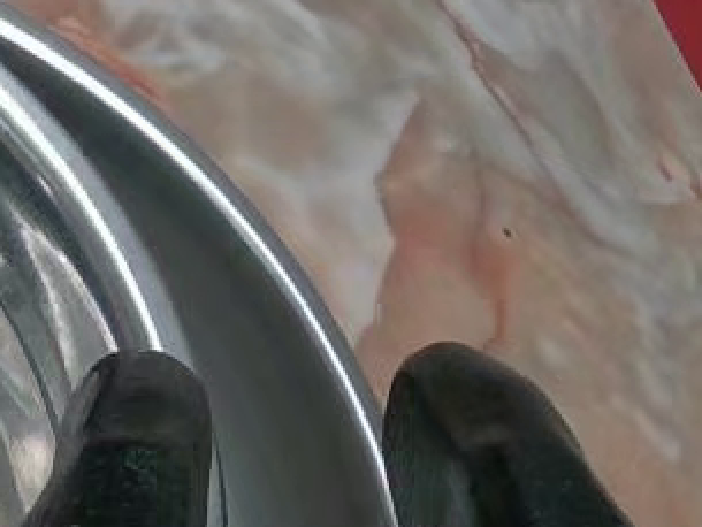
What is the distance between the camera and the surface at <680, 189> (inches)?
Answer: Roughly 15.6 in.
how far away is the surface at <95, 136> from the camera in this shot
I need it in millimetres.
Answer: Maybe 167 mm.
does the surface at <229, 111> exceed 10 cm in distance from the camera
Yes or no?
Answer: Yes.
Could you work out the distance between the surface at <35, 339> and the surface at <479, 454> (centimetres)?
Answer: It comes to 6.8 cm.
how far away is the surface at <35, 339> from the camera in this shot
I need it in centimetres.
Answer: It's roughly 12.1 cm from the lens.
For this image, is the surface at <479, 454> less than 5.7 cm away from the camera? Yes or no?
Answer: No.
